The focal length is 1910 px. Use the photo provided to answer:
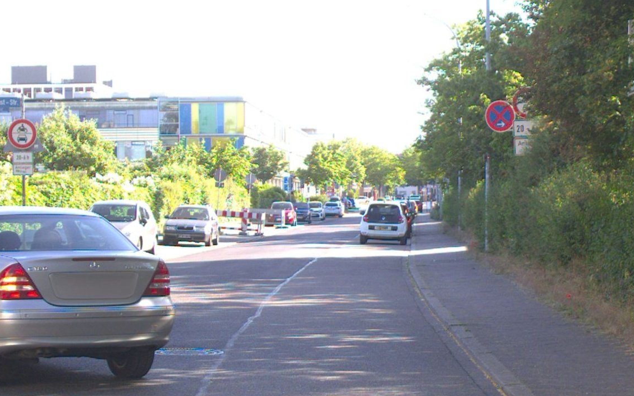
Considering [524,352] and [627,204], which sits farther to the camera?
[627,204]

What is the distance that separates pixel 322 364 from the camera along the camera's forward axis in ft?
52.6

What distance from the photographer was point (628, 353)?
54.2 feet

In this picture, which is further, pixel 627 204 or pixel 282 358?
pixel 627 204

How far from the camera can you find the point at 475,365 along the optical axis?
1628 cm

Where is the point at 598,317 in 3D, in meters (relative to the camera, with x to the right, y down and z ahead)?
(3.14, 1.33, 21.28)

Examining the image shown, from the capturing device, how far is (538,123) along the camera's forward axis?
36.0m

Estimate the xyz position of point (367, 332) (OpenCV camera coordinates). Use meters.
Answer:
(0.51, 1.37, 19.47)

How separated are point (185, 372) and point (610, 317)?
7196 millimetres

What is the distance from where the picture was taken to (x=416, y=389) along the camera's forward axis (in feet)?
47.0

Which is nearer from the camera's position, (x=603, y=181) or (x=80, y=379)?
(x=80, y=379)

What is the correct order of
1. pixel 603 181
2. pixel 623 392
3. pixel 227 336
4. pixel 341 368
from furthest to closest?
pixel 603 181, pixel 227 336, pixel 341 368, pixel 623 392

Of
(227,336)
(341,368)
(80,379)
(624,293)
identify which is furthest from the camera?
(624,293)

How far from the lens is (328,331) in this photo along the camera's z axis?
1977cm

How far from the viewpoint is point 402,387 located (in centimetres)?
1443

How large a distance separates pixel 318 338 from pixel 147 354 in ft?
11.4

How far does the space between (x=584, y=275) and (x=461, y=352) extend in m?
8.53

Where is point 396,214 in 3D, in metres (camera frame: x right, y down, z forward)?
(2.83, 0.58, 67.65)

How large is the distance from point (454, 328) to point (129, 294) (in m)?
6.80

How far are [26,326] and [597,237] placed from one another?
43.9ft

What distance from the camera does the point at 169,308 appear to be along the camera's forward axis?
14436mm

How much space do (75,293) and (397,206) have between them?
53.7m

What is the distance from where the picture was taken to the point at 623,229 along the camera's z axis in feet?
71.1
